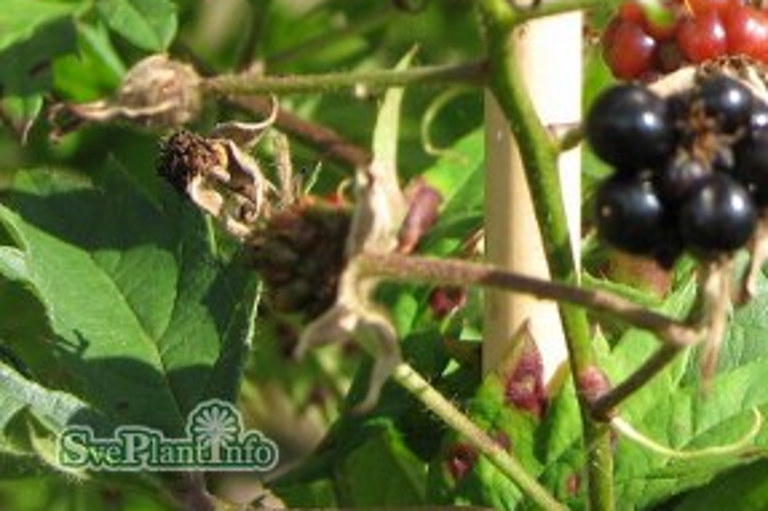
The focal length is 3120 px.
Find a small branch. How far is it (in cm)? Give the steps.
Location: (525, 287)
Edge pixels: (359, 258), (697, 330)
Apparent size = sqrt((697 - 359)^2 + (330 - 258)^2) = 346 px
True size: about 2.7 cm
Distance from the camera = focal length * true size / apparent size = 3120 * 2.7 / 346 = 24.3 cm
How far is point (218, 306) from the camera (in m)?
0.287
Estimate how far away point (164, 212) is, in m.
0.291
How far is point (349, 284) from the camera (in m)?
0.247
